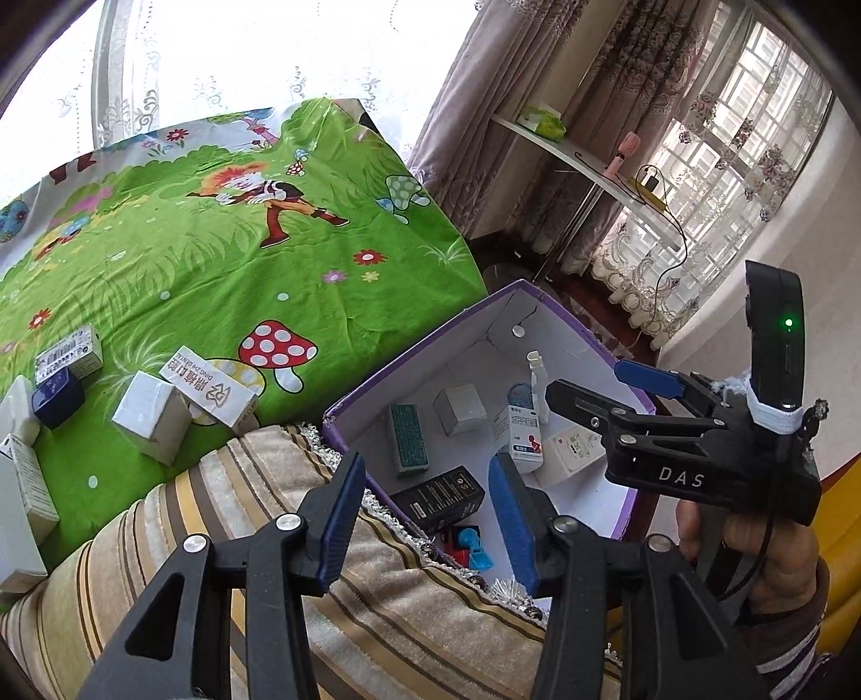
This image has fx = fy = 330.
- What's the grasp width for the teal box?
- 33 millimetres.
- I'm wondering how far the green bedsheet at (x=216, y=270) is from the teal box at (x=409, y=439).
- 260 millimetres.
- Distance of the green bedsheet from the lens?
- 270 millimetres.
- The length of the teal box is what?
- 72 millimetres.
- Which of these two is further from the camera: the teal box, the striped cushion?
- The teal box.
